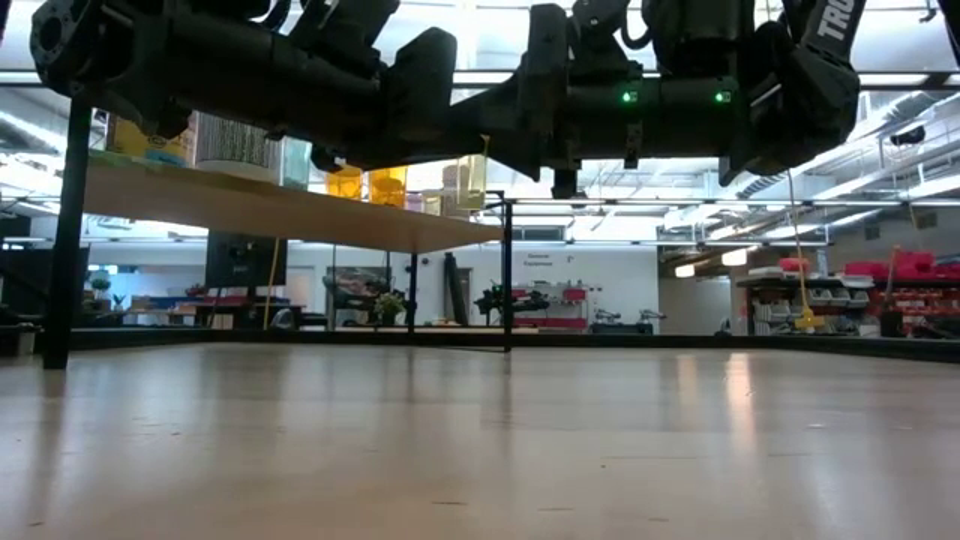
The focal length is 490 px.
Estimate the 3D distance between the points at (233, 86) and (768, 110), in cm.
33.4
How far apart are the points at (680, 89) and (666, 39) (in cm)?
4.7
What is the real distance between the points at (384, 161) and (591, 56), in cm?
16.6
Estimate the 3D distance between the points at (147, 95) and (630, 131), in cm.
28.1
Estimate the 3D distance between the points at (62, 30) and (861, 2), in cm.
50.7
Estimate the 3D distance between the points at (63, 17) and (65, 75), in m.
0.032
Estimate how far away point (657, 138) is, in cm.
33.5
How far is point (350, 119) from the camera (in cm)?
30.1
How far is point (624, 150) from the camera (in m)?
0.348
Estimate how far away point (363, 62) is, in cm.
29.9
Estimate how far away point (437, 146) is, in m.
0.274
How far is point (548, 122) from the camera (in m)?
0.333
